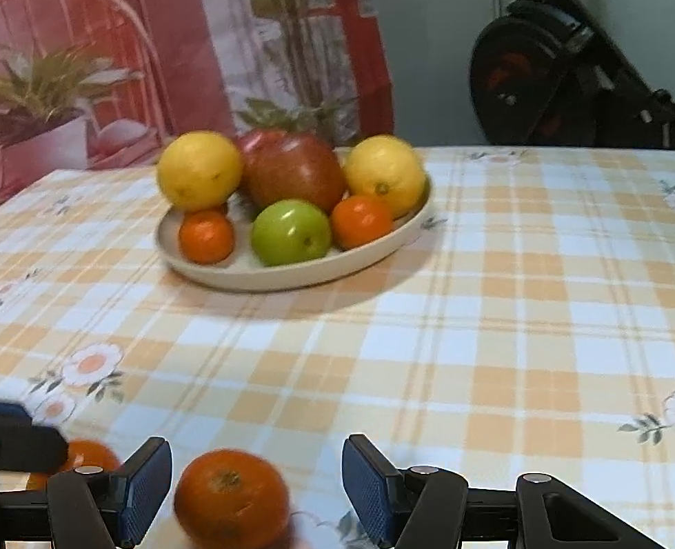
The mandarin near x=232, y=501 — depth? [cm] 14.8 centimetres
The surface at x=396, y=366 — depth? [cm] 23.8 centimetres
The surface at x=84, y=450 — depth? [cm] 17.2 centimetres
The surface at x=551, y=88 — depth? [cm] 117.2 centimetres
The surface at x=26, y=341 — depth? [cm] 30.2 centimetres
